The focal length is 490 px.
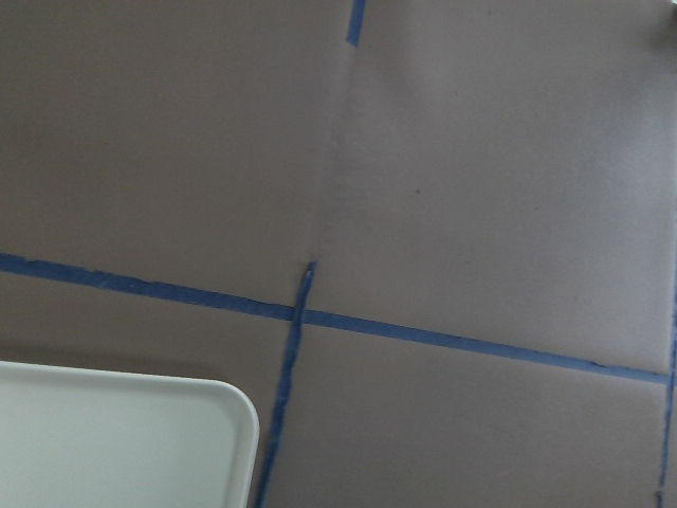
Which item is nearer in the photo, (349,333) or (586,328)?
(349,333)

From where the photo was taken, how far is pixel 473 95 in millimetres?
417

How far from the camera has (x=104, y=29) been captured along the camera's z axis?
1.000 ft

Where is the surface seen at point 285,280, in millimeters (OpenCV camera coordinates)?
(-37, 17, 340)

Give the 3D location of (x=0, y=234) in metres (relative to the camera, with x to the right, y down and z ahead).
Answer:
(-0.190, -0.013, 0.276)

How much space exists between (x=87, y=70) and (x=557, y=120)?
38.9cm

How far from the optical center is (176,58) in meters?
0.321

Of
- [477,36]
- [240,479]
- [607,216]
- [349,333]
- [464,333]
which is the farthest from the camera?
[607,216]

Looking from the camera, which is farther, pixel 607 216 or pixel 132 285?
pixel 607 216

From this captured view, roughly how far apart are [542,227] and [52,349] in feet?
1.270

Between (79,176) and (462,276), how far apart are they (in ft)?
0.932

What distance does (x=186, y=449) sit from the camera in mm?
304

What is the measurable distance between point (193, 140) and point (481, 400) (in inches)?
11.65

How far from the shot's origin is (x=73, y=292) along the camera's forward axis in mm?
288

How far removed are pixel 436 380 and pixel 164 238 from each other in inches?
8.93

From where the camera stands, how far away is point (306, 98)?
35.6cm

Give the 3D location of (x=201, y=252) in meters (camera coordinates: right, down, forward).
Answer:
(-0.089, -0.003, 0.319)

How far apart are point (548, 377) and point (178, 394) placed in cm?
30.9

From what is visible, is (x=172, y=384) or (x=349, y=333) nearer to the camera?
(x=172, y=384)

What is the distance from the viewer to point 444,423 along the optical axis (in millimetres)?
383

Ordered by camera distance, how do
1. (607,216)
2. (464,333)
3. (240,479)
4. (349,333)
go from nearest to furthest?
(240,479) < (349,333) < (464,333) < (607,216)

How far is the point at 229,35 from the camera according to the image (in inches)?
13.24

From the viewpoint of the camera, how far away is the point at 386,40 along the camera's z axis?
0.387m
